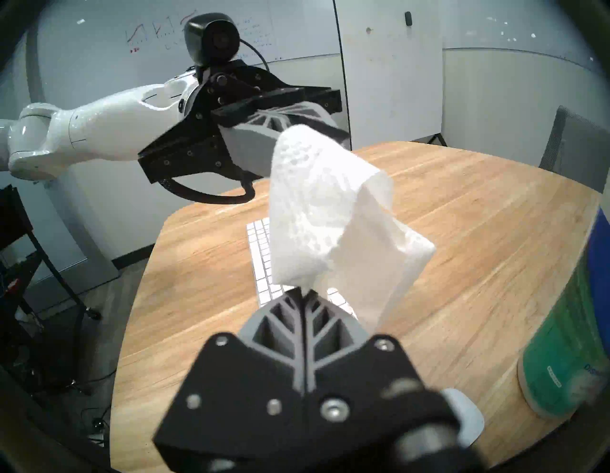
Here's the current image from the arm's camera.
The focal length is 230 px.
- Judging from the image, how far is the point at <143, 310> from the point at <84, 209> (m)? Just the number.
= 1.86
- Looking at this photo, what's the depth of the point at <143, 310> (m)? Just the number.
= 0.36
- What is the true 3D distance from the point at <265, 23> to the point at <434, 61> (m)? Just the number.
= 1.64
- The point at <434, 61> — depth (m)? Just the number.
= 1.97
- How far does the point at <250, 32> lie from the point of view of this shot (m)? Just the number.
= 1.51
- Please give distance of the point at <106, 162> from the point at <326, 54>. Use m. Just the number.
= 1.95
- I want to know how far the point at <84, 209> is from the camera. Use m. Just the number.
= 1.53
